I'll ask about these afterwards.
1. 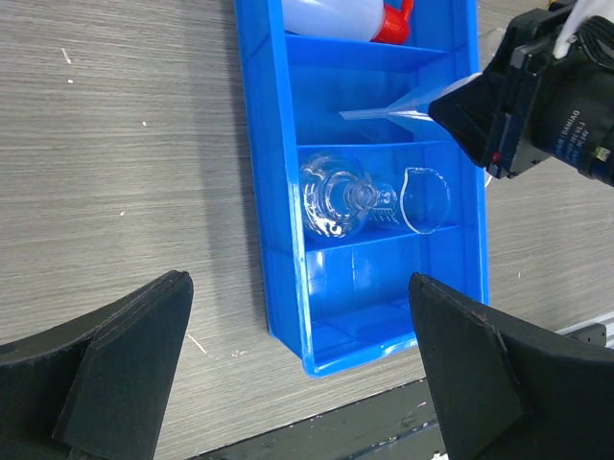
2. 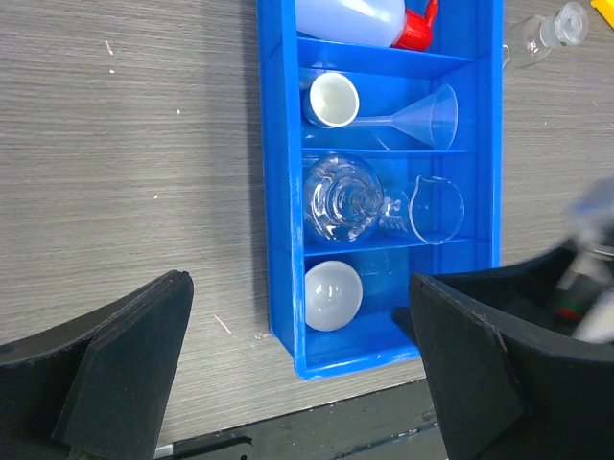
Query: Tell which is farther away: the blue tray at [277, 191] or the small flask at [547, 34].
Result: the small flask
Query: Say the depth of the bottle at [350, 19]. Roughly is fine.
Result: roughly 31 cm
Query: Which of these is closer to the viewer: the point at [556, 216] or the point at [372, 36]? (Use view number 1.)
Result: the point at [372, 36]
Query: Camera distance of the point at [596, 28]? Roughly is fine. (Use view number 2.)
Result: roughly 48 cm
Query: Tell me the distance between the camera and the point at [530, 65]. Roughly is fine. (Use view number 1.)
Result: roughly 20 cm
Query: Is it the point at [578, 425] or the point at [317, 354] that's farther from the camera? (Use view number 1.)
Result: the point at [317, 354]
